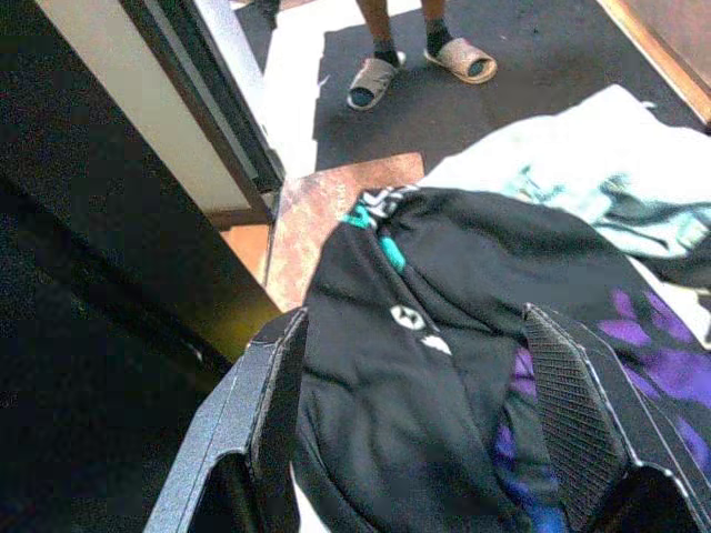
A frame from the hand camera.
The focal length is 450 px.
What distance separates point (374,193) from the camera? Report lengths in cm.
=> ~27.4 cm
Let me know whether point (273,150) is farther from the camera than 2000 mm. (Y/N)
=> N
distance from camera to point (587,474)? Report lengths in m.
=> ~0.077 m
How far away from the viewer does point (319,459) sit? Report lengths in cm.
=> ~22.3 cm
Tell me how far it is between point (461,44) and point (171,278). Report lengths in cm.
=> ~116.6 cm
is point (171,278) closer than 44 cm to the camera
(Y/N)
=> Y
